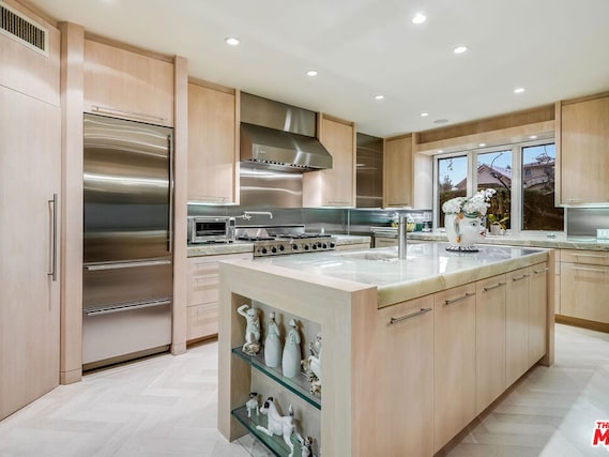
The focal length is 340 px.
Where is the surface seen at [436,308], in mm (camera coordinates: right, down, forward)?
(572, 349, 1508)

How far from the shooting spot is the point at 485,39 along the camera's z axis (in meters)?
2.57

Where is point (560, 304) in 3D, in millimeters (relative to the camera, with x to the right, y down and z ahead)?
(2760, 820, 3756)

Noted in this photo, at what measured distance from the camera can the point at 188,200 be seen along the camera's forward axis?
10.7 feet

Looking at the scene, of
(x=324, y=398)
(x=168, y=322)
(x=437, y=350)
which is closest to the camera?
(x=324, y=398)

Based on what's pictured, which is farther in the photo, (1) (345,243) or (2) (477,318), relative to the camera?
(1) (345,243)

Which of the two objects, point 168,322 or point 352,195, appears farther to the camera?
point 352,195

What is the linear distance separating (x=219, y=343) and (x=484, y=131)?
447 cm

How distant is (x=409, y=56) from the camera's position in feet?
9.40

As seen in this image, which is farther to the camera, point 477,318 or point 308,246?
point 308,246

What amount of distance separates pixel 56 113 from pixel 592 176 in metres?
4.96

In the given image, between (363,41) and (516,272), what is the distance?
1.96 metres

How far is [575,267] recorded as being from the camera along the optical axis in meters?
3.63

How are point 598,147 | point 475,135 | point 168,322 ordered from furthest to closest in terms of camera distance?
point 475,135 > point 598,147 > point 168,322

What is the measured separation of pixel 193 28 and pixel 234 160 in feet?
4.31

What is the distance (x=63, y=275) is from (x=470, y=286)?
8.36 feet

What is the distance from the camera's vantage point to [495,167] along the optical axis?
5.01 m

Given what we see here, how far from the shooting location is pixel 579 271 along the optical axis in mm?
3615

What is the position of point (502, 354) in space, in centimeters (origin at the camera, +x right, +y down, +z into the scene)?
(115, 74, 202)

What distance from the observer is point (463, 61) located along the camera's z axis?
2953mm

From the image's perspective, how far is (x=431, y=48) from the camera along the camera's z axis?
2720 mm

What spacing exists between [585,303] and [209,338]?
3828 mm

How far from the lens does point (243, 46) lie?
2696 millimetres
